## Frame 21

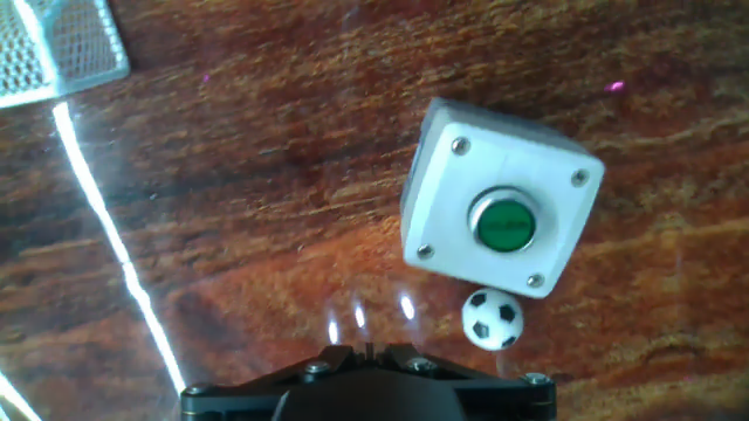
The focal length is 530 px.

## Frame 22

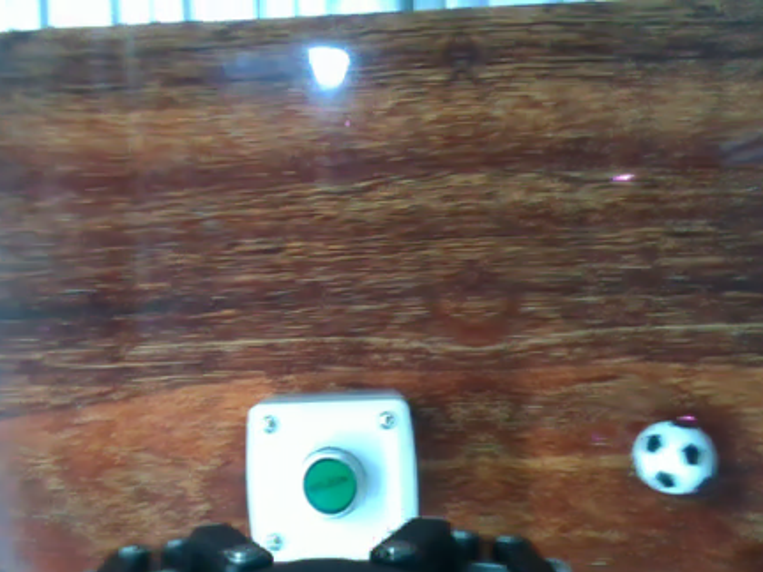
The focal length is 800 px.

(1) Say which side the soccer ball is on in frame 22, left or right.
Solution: right
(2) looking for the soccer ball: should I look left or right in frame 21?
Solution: right
